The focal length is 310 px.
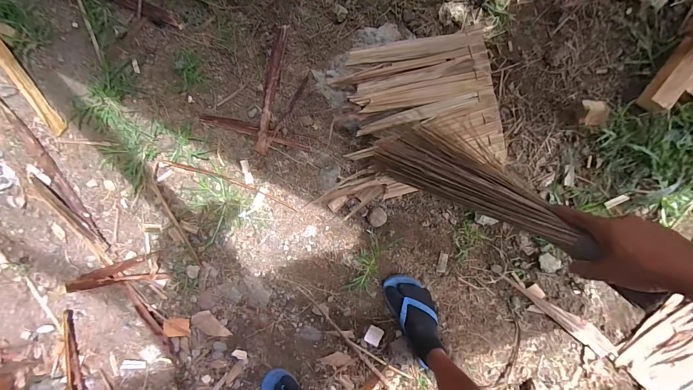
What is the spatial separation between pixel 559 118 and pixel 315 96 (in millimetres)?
623

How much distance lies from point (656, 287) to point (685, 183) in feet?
2.230

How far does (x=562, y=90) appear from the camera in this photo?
0.783m

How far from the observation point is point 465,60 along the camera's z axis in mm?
746

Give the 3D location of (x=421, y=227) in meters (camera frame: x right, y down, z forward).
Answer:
(0.203, 0.087, 0.832)

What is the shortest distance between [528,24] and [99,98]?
112.5 cm

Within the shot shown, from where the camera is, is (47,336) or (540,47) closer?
(540,47)

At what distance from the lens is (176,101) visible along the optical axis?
82.8 cm

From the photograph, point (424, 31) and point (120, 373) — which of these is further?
point (120, 373)

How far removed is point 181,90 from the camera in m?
0.815

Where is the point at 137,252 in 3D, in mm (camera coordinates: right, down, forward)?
(-598, 165, 888)

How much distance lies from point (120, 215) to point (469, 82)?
39.83 inches

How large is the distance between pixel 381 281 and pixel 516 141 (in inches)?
20.00

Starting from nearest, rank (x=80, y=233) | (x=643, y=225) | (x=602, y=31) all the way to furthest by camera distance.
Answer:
(x=643, y=225) → (x=602, y=31) → (x=80, y=233)

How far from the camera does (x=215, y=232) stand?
2.828 ft

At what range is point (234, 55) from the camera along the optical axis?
794 millimetres

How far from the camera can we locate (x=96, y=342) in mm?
942

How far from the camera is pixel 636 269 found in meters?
0.333

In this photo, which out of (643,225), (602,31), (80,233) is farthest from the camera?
(80,233)

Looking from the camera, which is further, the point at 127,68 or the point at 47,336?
the point at 47,336

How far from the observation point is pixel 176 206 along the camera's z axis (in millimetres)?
861

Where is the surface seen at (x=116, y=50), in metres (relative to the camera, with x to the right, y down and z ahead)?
(-0.612, -0.385, 0.825)

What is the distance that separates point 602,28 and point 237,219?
1046mm
